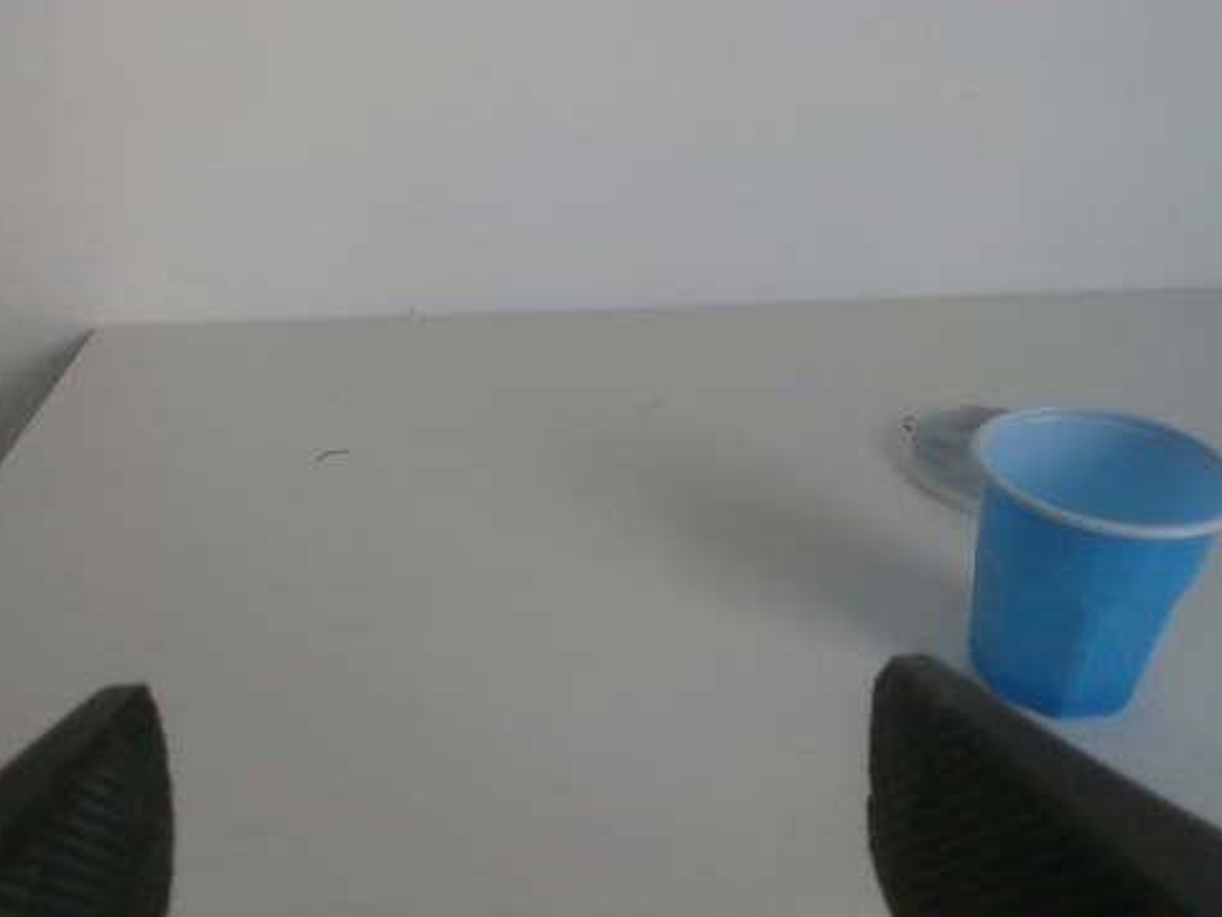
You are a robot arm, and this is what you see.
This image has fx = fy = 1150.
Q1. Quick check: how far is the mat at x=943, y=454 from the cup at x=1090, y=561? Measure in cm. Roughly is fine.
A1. 18 cm

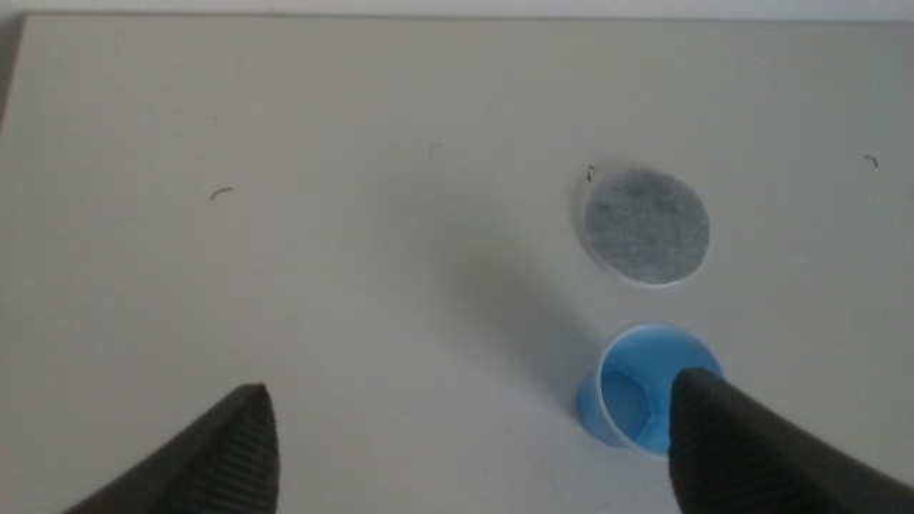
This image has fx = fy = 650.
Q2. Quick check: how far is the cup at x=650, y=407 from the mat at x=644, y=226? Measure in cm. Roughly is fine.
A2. 13 cm

